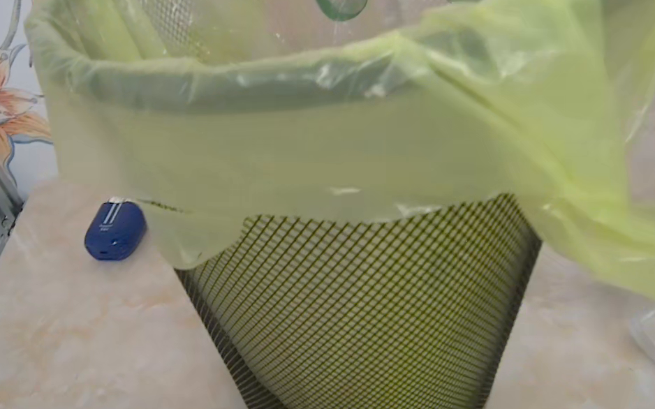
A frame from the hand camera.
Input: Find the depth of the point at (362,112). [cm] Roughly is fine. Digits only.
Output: 10
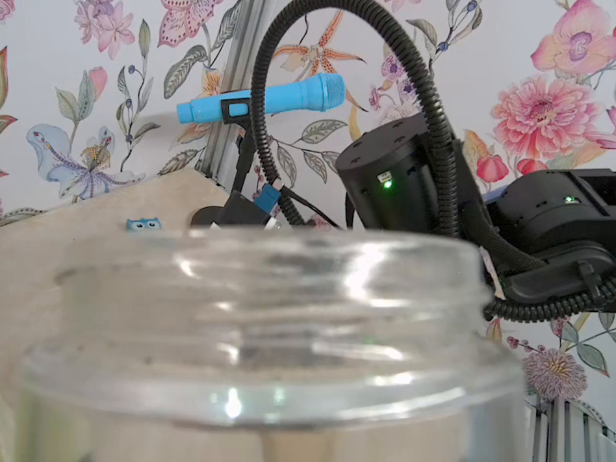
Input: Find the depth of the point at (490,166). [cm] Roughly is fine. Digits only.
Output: 69
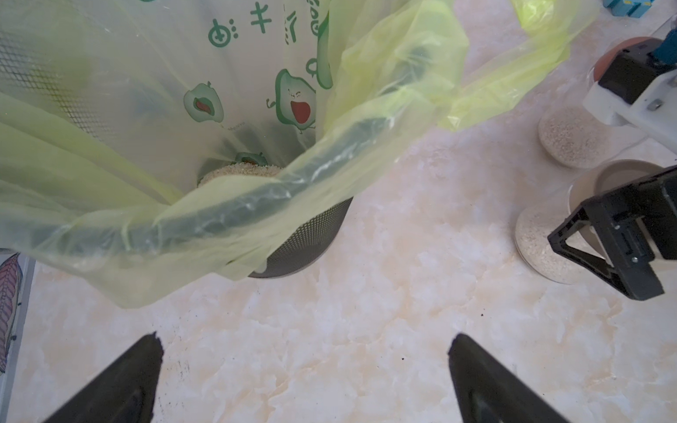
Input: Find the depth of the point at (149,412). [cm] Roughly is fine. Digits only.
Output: 9
